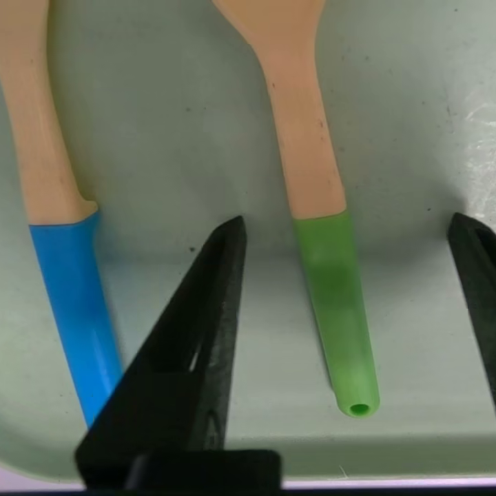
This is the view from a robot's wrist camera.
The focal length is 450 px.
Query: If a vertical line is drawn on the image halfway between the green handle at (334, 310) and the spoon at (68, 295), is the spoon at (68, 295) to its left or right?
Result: left
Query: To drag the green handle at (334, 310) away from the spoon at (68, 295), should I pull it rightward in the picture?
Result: yes
